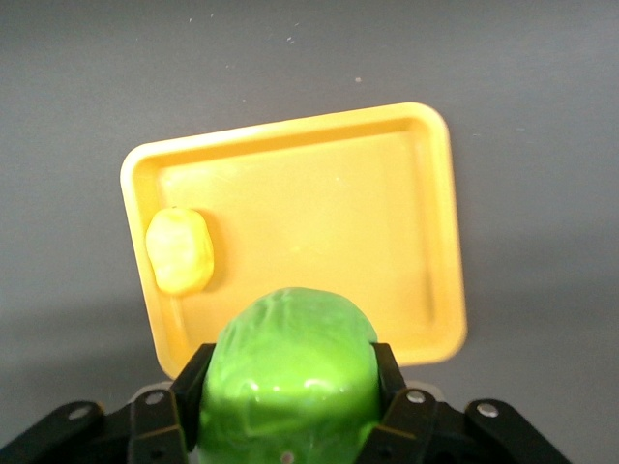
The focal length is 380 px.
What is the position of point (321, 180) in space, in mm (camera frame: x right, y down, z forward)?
(10, -55, 387)

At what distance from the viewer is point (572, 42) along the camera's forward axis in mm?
362

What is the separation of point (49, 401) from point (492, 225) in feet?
1.788

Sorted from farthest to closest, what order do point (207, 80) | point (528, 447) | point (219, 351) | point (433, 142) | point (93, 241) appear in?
point (93, 241), point (207, 80), point (433, 142), point (219, 351), point (528, 447)

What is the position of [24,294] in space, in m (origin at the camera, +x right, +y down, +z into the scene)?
(-0.327, 0.069, 0.421)

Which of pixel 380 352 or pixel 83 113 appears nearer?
pixel 380 352

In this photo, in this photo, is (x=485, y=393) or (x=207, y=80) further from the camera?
(x=485, y=393)

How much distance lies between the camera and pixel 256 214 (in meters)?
0.394

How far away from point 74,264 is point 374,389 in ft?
1.330

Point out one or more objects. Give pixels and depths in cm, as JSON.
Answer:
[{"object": "tray", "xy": [309, 223], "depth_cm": 39.4}, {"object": "green apple", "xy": [290, 372], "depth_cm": 11.7}]

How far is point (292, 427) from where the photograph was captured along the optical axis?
112 mm

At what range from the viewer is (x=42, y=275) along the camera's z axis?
417 mm

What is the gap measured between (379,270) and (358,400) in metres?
0.286

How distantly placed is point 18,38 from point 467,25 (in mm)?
454

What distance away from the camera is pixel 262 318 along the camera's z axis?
139 millimetres

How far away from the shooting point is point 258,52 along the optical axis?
375 millimetres

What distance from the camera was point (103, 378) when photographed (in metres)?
0.432

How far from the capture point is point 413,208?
387mm
